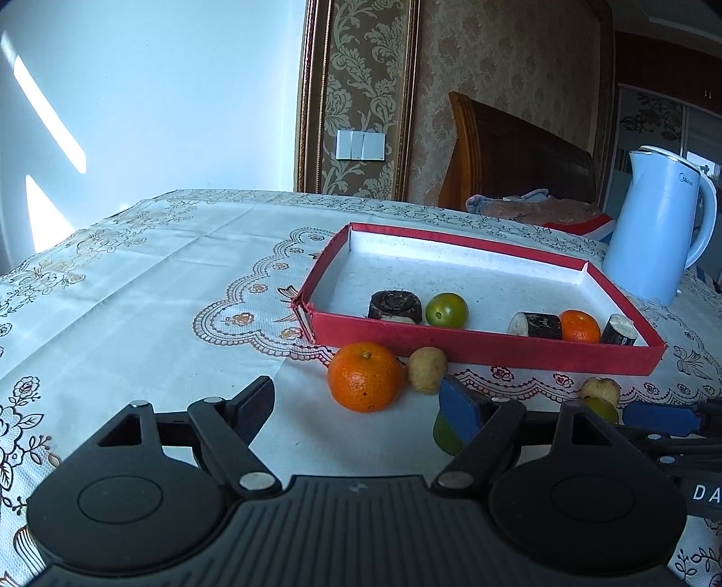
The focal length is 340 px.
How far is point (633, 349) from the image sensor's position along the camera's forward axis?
204 mm

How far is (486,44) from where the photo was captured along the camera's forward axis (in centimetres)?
109.6

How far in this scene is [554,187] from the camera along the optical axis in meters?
1.65

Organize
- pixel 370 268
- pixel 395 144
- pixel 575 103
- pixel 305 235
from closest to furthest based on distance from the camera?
pixel 370 268 → pixel 305 235 → pixel 395 144 → pixel 575 103

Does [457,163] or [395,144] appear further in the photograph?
[457,163]

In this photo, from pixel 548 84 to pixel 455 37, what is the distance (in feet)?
2.94

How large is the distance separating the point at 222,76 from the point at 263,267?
704mm

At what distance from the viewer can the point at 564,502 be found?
0.153ft

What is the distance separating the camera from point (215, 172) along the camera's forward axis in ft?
2.70

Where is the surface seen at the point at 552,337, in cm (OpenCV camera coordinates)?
(14.6, 2.8, 22.2)

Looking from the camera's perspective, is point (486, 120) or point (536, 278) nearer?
point (536, 278)

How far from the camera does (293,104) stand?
796 mm

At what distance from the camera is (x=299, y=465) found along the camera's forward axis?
151mm

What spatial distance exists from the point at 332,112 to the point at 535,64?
138.1 centimetres

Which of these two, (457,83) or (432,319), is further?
(457,83)

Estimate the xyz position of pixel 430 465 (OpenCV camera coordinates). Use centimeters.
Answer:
(3.8, 8.5, 15.7)

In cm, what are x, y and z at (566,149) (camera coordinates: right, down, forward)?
(134.6, -97.1, 171.5)

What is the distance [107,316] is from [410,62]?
3.663 ft

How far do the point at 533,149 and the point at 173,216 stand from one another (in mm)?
1657

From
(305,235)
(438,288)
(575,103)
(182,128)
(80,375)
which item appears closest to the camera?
(80,375)

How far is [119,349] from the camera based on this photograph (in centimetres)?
20.7

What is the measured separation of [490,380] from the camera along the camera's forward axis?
0.722 feet

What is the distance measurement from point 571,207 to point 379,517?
1.83 metres
